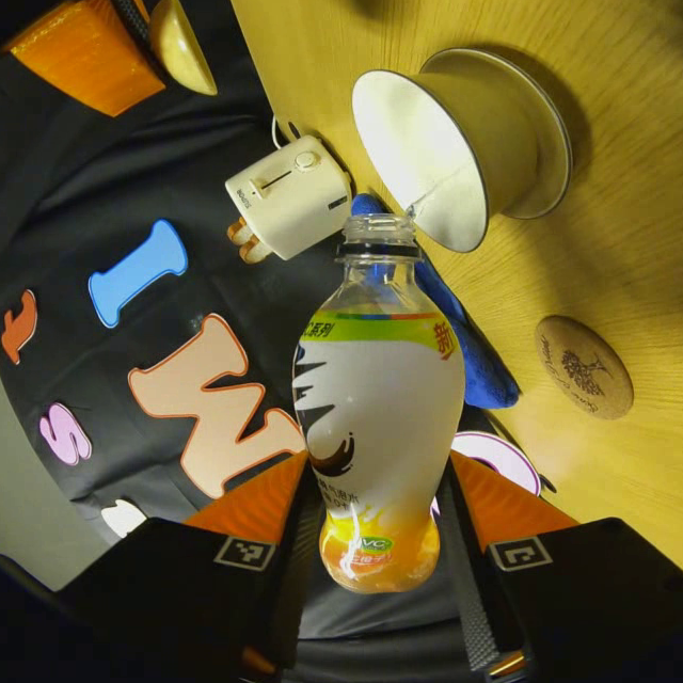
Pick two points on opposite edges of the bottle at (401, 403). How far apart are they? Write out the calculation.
True span ≈ 5.1 cm
Edge pixels: (295, 403), (462, 403)
Span in pixels = 462 - 295 = 167 px
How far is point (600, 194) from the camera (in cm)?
10.5
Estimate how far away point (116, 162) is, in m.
0.613
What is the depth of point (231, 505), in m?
0.082
